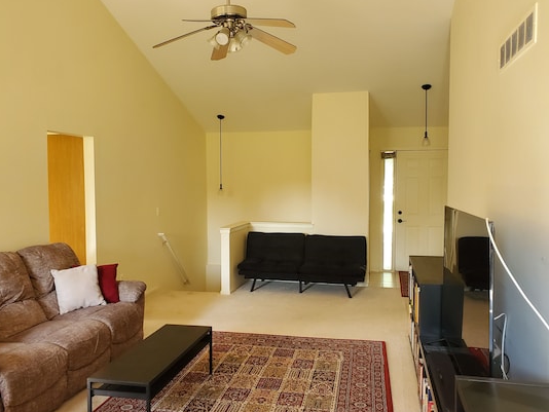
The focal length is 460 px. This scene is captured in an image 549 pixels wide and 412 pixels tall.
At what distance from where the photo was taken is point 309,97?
641 cm

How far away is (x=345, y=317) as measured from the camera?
15.6 feet

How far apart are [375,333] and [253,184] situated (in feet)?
13.1

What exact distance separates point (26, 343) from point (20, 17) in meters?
2.65

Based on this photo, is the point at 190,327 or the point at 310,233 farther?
the point at 310,233

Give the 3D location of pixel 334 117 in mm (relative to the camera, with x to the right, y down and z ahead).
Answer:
(803, -1186, 6275)

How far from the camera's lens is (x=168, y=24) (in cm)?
508

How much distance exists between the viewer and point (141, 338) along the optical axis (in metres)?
3.81

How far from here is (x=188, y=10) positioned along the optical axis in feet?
15.9

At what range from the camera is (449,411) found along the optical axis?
1.88 meters

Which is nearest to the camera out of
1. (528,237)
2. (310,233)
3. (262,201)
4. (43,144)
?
(528,237)

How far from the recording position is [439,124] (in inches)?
284

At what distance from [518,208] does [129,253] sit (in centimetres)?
420

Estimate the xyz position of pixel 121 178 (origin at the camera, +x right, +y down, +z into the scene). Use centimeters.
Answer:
(-173, -31, 518)

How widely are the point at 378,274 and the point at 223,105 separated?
11.5ft

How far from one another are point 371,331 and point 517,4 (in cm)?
293

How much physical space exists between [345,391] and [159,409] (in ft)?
3.88

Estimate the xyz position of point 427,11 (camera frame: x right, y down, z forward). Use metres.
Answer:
(1.49, -1.90, 4.61)

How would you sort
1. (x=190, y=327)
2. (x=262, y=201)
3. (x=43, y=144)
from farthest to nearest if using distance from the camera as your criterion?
(x=262, y=201) → (x=43, y=144) → (x=190, y=327)

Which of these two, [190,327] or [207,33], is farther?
[207,33]

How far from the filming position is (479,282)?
2023 mm

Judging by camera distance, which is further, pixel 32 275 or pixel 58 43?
pixel 58 43

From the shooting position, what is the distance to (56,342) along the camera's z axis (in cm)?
281
